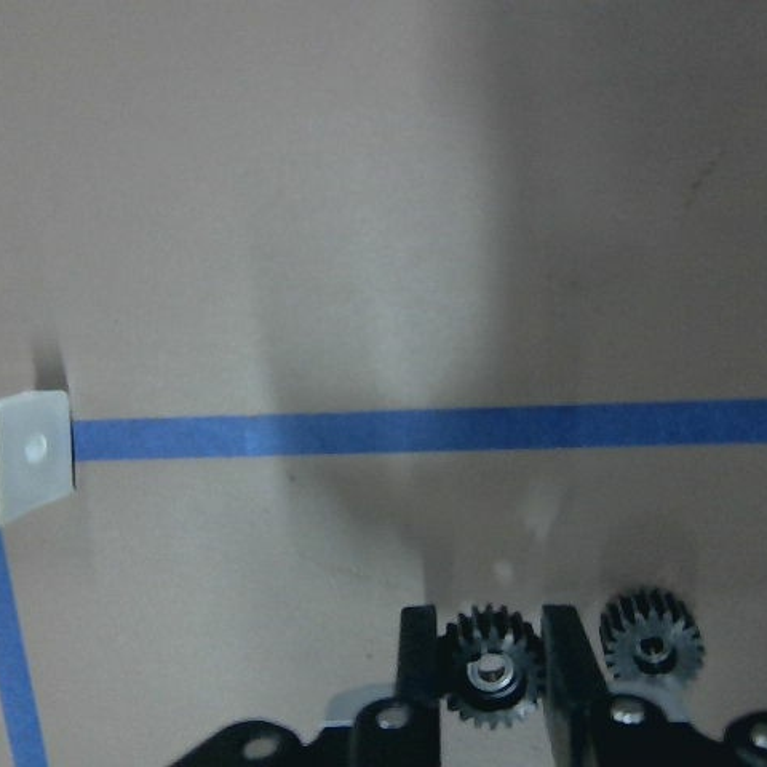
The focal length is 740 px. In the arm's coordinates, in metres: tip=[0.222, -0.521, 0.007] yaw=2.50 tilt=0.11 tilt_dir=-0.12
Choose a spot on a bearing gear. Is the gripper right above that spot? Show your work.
Bearing gear: at (492, 651)
Where the gripper would land: (488, 652)
Error right in the image ≈ 0.001 m
Error up in the image ≈ 0.004 m
Image right, in the arm's axes = (cos(yaw), sin(yaw)) = (cos(2.50), sin(2.50)) = (-0.801, 0.598)
Image up, in the arm's axes = (-sin(yaw), cos(yaw)) = (-0.598, -0.801)
Move = error right × image right + error up × image up = 0.001 × (-0.801, 0.598) + 0.004 × (-0.598, -0.801) = (-0.003, -0.003) m
Goal = tip + move = (0.222, -0.521) + (-0.003, -0.003) = (0.219, -0.524) m
Distance to move = √((-0.003)² + (-0.003)²) = 0.004 m
Lined up (within 0.02 m)? 0.004 < 0.02, so yes
